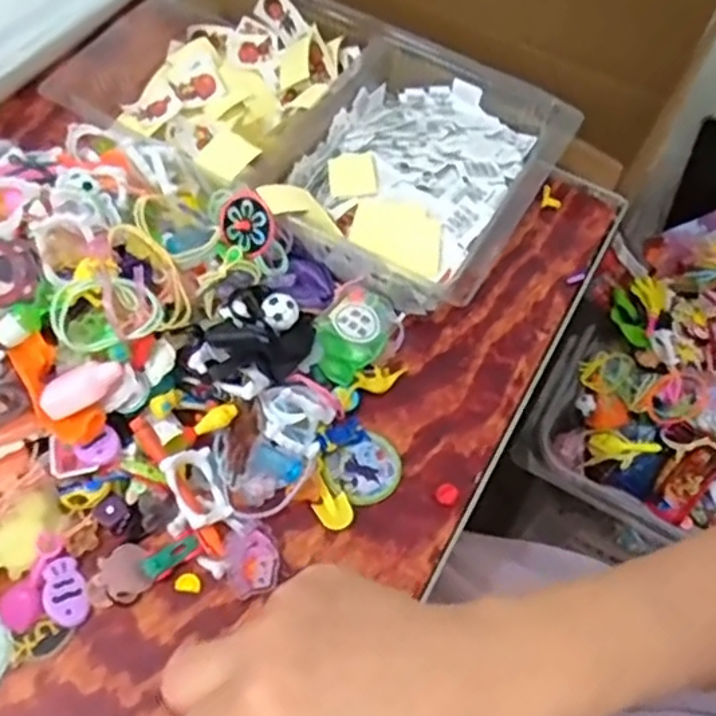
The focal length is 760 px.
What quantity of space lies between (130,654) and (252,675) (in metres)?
0.173

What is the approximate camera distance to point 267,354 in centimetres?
43.2

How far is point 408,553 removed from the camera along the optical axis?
425mm

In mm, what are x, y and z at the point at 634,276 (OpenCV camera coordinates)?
(287, -84, 785)

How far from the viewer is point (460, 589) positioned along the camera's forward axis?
1.576 ft

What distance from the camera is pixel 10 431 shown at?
419 mm

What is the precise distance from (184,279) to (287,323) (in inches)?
2.64

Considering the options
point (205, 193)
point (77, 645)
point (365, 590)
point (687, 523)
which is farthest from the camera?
point (687, 523)

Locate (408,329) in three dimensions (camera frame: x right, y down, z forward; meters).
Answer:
(0.033, -0.019, 0.504)

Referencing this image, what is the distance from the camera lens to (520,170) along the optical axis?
53.0cm

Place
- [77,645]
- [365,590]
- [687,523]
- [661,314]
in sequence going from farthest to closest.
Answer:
[661,314] > [687,523] > [77,645] > [365,590]

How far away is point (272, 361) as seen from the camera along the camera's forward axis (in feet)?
1.420

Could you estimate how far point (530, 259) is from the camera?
54.2 cm

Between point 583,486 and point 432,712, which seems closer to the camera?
point 432,712

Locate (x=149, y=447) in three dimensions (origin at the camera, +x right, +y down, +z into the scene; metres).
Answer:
(-0.116, 0.050, 0.424)

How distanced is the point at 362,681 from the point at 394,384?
25.2 centimetres

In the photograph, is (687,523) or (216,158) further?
(687,523)

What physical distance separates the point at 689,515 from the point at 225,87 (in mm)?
523

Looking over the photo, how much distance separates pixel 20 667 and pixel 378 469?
0.696 ft

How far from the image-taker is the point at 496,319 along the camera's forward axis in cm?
51.5

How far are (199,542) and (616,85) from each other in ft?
2.340

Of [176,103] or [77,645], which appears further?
[176,103]

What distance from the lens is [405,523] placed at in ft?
1.420
